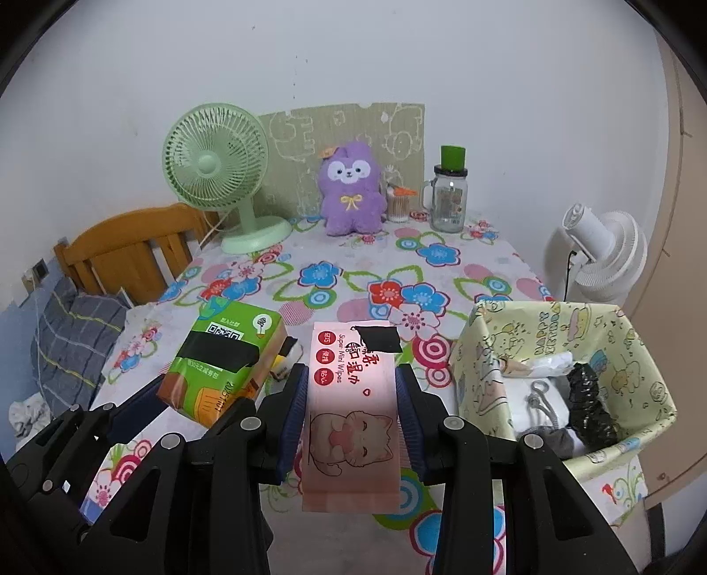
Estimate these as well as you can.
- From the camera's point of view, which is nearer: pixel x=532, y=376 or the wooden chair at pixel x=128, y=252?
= pixel x=532, y=376
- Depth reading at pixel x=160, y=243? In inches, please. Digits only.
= 27.3
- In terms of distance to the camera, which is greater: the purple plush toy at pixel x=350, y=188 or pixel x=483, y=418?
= purple plush toy at pixel x=350, y=188
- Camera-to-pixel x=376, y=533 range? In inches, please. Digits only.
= 6.2
